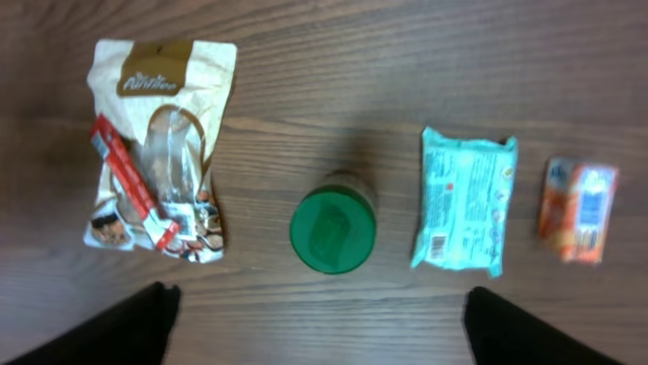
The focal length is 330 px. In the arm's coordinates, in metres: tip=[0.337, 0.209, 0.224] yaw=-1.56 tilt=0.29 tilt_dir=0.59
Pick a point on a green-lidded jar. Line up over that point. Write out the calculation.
Green-lidded jar: pixel (334, 217)
Spot straight below the gripper: (357, 183)
Gap right in the image: about -0.014 m
Gap up in the image: about -0.020 m
Image right, in the arm's axes = (cos(yaw), sin(yaw)) = (cos(-1.56), sin(-1.56)) = (0.011, -1.000)
Image up, in the arm's axes = (-sin(yaw), cos(yaw)) = (1.000, 0.011)
Move = gap right * image right + gap up * image up = -0.014 * (0.011, -1.000) + (-0.020) * (1.000, 0.011) = (-0.020, 0.014) m
Target = tip + move = (0.337, 0.209) + (-0.020, 0.014) = (0.317, 0.223) m
Length of the move = sqrt((-0.020)^2 + 0.014^2) = 0.024 m
Lined up before moving (within 0.02 m)? 0.024 >= 0.02, so no
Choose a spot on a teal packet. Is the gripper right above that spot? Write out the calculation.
Teal packet: pixel (469, 166)
Spot straight below the gripper: (357, 183)
Gap right in the image: about 0.092 m
Gap up in the image: about 0.014 m
Image right, in the arm's axes = (cos(yaw), sin(yaw)) = (cos(-1.56), sin(-1.56)) = (0.011, -1.000)
Image up, in the arm's axes = (-sin(yaw), cos(yaw)) = (1.000, 0.011)
Move = gap right * image right + gap up * image up = 0.092 * (0.011, -1.000) + 0.014 * (1.000, 0.011) = (0.015, -0.092) m
Target = tip + move = (0.337, 0.209) + (0.015, -0.092) = (0.352, 0.117) m
Length of the move = sqrt(0.015^2 + (-0.092)^2) = 0.093 m
Lined up (within 0.02 m)? 0.093 >= 0.02, so no
